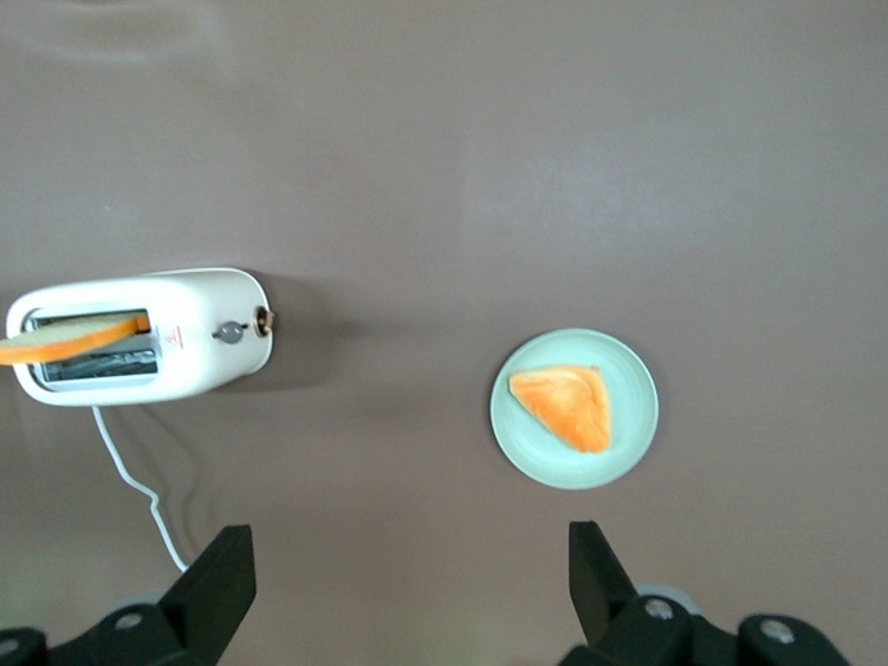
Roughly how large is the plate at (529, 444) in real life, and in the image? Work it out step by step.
Real size ≈ 20.3 cm
Edges: (490, 409), (658, 409)
Size in pixels = 658 - 490 = 168 px
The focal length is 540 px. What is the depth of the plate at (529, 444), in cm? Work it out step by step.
Depth = focal length × real size / size in pixels = 540 × 20.3 / 168 = 65.2 cm
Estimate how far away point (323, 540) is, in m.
0.726
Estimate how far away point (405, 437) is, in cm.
69.3
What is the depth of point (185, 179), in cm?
66.8
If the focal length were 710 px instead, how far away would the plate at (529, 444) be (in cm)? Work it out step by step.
Depth = focal length × real size / size in pixels = 710 × 20.3 / 168 = 85.8 cm
